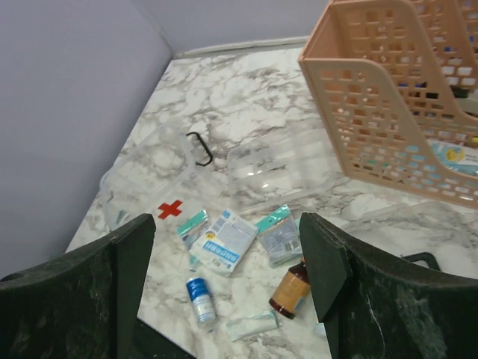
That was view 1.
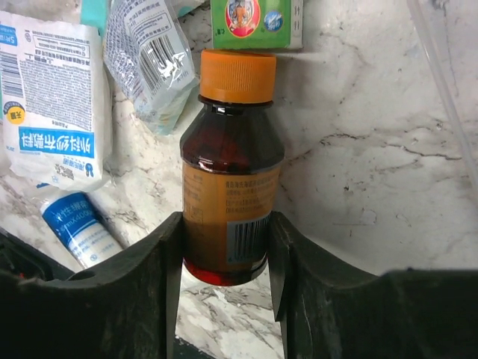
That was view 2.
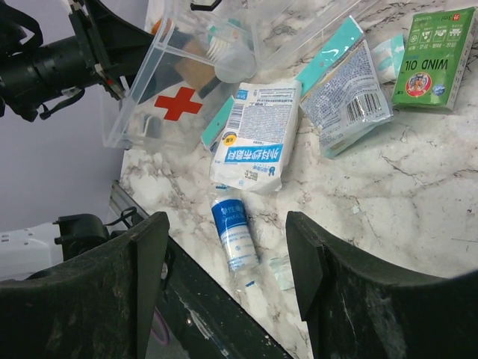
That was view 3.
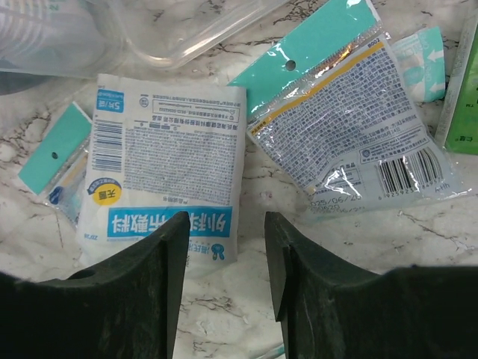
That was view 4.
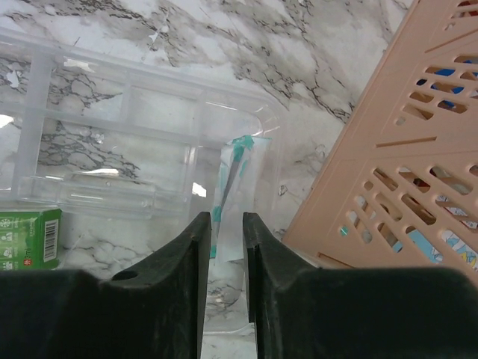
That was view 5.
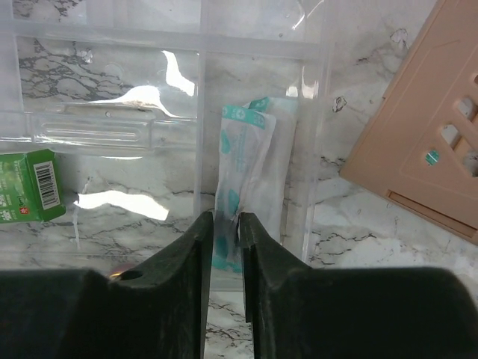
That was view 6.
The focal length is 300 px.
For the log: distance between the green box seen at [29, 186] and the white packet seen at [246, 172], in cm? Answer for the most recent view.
Just about 10.0 cm.
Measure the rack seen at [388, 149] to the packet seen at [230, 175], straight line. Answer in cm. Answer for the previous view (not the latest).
About 9.9 cm apart.
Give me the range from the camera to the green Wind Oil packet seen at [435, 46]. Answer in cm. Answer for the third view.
Maybe 17.6 cm.
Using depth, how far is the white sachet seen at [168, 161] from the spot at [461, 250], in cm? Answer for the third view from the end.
roughly 15.7 cm
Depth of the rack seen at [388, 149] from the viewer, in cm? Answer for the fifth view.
Looks like 18.1 cm.
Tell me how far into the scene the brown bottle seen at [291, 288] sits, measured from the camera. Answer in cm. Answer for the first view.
It's about 43.7 cm away.
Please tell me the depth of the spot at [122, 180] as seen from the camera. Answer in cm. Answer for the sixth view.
The camera is 15.8 cm from the spot at [122, 180].
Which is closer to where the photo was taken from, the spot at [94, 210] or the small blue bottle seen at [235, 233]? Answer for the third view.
It looks like the small blue bottle seen at [235, 233] is nearer.
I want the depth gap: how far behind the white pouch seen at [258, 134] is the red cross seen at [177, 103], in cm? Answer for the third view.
The red cross seen at [177, 103] sits 6.4 cm further back.
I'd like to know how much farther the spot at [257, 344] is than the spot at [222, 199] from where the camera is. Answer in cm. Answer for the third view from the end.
Close to 4.4 cm.
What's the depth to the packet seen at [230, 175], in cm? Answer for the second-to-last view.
About 18.2 cm from the camera.
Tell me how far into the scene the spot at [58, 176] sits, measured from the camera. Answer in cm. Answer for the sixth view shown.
14.3 cm, roughly.
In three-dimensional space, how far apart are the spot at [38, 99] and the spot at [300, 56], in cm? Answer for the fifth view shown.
I'd say 18.1 cm.
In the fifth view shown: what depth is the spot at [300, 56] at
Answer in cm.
Its depth is about 22.6 cm.
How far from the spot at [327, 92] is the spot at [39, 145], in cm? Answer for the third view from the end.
18.6 cm or so.
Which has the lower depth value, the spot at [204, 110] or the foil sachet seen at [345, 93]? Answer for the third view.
the foil sachet seen at [345, 93]
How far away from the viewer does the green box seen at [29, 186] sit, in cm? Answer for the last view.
Close to 13.3 cm.
